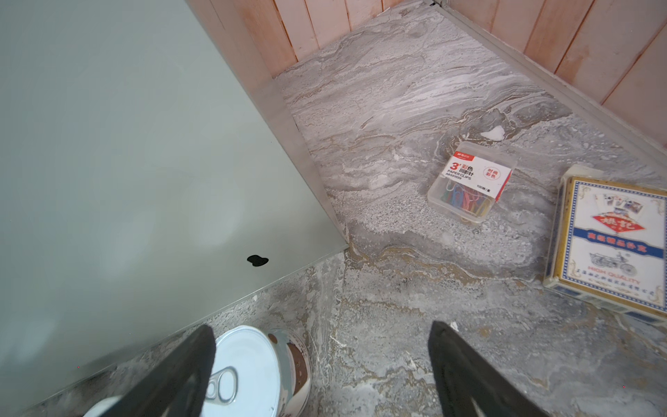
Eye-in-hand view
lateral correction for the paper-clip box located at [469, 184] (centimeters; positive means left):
-14.1
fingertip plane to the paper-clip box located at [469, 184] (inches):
5.2
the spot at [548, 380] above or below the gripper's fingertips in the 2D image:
below
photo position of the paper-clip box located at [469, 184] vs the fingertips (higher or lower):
higher
